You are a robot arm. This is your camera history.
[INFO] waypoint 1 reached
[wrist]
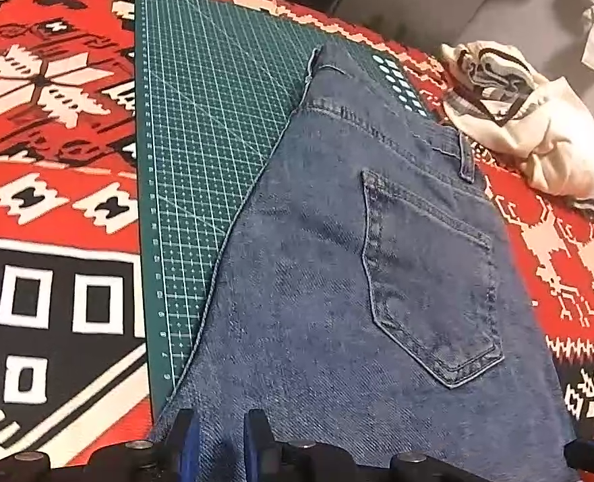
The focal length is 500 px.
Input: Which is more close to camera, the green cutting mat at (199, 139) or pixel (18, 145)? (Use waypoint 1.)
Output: Pixel (18, 145)
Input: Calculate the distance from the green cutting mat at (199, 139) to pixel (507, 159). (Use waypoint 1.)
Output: 15.0in
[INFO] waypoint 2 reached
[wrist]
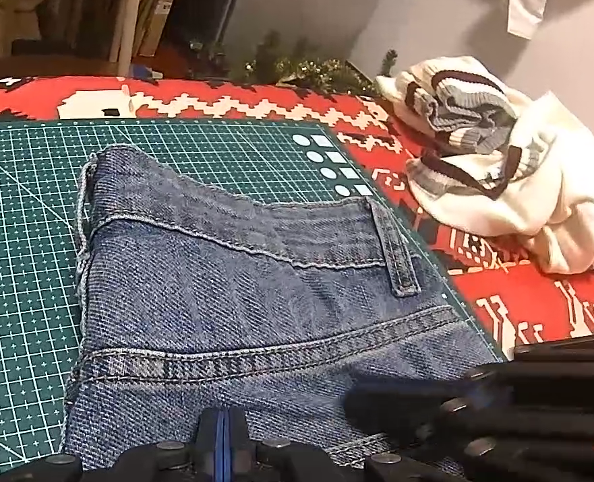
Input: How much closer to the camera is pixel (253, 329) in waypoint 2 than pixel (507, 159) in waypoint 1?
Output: 14.3in
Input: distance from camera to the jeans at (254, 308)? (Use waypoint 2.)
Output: 7.1in
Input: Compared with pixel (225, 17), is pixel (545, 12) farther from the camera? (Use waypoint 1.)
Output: Yes
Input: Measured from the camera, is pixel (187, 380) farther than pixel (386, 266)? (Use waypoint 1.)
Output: No
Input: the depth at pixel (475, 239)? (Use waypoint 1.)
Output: 13.6in
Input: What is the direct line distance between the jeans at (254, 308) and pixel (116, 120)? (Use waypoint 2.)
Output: 7.0in
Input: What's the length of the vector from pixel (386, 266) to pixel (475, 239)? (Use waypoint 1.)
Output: 3.7in
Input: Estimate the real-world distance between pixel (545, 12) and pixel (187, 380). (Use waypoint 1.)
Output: 72.3in
